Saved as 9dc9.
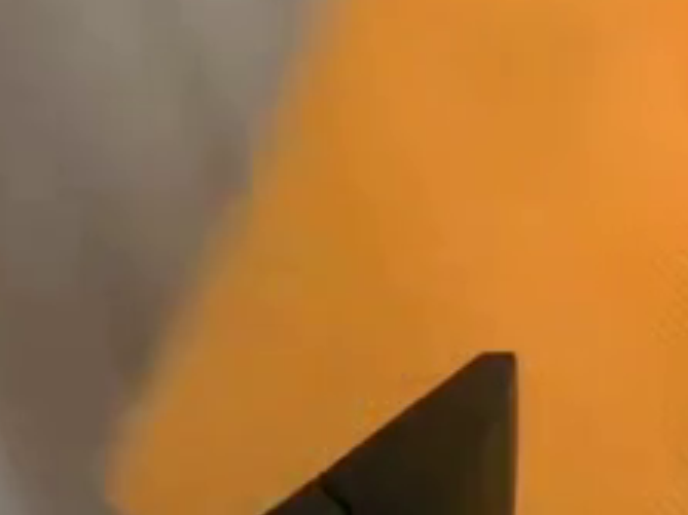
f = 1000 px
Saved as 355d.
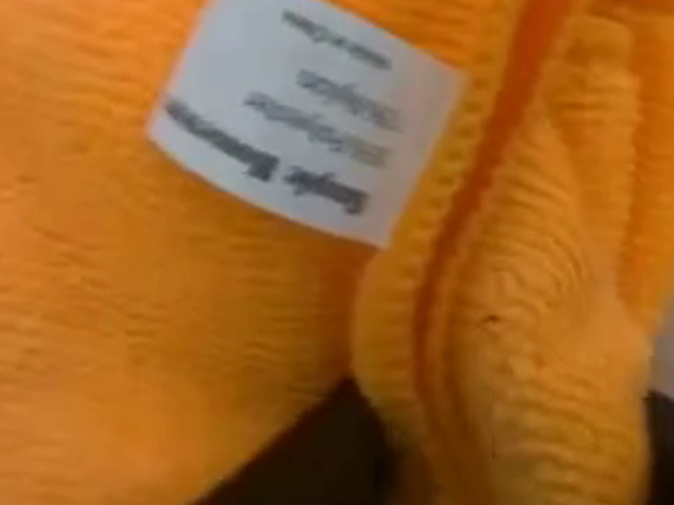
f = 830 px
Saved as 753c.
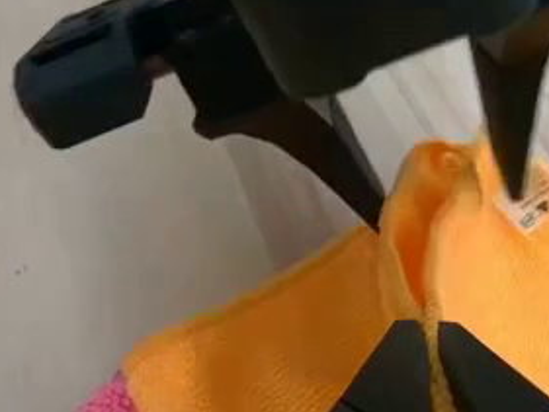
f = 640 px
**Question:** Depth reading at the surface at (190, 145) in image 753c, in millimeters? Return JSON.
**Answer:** {"result_mm": 253}

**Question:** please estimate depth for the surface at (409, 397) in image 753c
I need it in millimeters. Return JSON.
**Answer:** {"result_mm": 74}

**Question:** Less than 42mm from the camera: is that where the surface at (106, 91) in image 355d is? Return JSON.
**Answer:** {"result": false}

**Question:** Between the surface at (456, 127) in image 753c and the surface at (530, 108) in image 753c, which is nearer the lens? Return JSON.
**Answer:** {"result": "surface at (530, 108) in image 753c"}

